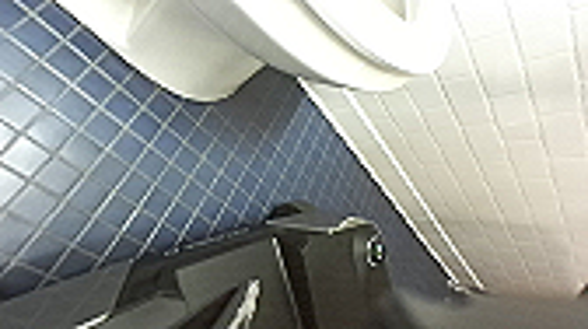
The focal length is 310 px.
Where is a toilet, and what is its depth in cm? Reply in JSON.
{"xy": [316, 40], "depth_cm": 32.5}
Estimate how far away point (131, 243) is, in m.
0.555
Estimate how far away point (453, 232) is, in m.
1.237
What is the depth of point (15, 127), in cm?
46.5
